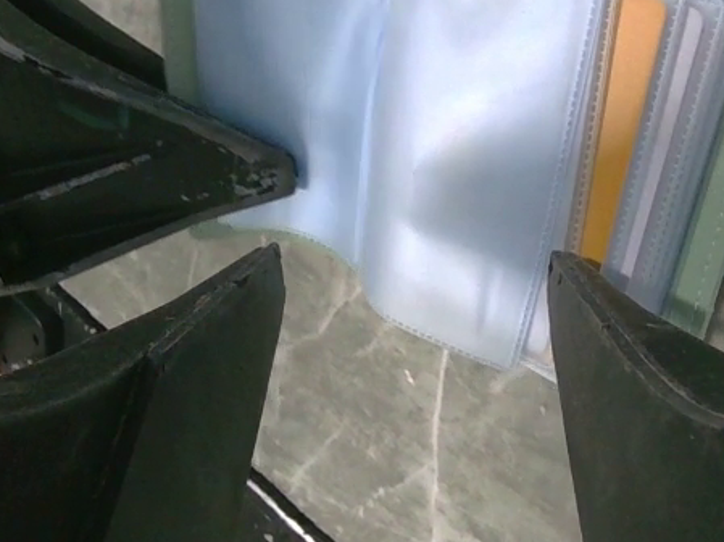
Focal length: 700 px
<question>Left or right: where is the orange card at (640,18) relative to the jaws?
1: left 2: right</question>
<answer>2</answer>
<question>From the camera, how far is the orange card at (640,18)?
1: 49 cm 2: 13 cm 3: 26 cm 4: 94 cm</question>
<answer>2</answer>
